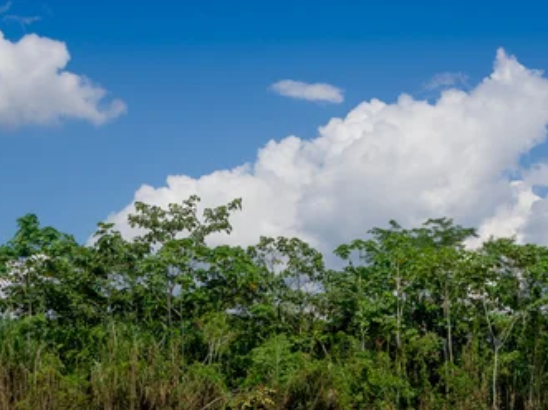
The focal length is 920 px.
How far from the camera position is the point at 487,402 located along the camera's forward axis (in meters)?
30.6

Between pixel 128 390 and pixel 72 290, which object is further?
pixel 72 290

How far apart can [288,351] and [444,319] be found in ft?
20.6

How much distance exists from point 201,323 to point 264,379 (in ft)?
13.9

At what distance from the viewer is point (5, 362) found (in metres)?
27.0

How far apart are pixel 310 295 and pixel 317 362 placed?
18.2 feet

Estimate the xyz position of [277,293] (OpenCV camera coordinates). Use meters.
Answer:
(0.13, 3.32, 34.36)

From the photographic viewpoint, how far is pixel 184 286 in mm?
33575

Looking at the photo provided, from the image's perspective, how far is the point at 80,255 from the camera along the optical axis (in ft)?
110

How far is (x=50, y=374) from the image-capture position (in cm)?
2689

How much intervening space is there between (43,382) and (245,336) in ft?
29.5

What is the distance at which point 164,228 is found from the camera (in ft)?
116

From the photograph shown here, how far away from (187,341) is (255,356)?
12.5 ft

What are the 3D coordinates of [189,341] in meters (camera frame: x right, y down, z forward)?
(-3.05, 4.94, 33.21)

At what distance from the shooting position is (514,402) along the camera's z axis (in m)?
31.3

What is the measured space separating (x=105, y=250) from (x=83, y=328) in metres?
2.99

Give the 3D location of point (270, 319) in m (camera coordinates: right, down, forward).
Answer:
(-0.12, 4.28, 34.08)

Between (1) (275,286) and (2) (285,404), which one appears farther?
(1) (275,286)

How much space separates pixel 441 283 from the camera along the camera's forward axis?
108 ft

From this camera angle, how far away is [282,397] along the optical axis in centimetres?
2864
